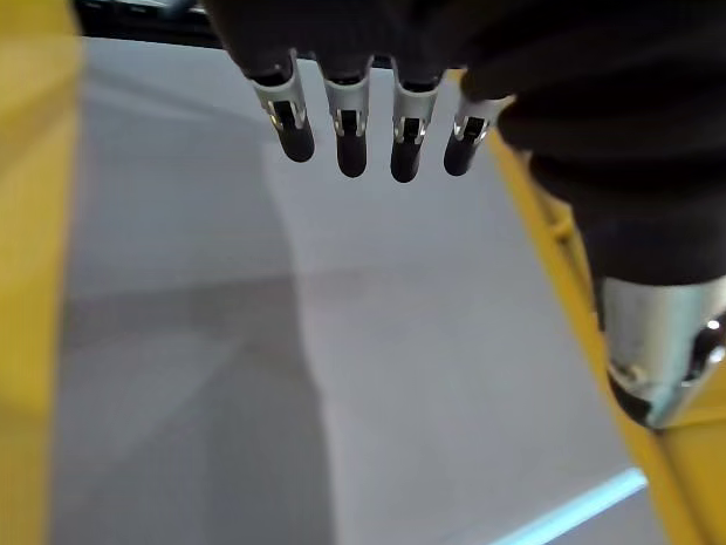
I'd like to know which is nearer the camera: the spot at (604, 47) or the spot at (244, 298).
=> The spot at (604, 47)
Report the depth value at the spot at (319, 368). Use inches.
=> 21.4 inches
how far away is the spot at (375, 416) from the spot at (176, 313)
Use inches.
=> 12.7 inches
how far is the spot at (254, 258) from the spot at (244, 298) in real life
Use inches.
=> 2.8 inches
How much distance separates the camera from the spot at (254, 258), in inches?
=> 23.6 inches
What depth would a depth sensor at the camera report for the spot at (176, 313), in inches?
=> 20.6 inches
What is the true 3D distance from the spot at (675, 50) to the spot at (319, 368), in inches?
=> 20.6 inches
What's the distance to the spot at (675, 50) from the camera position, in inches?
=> 2.8 inches
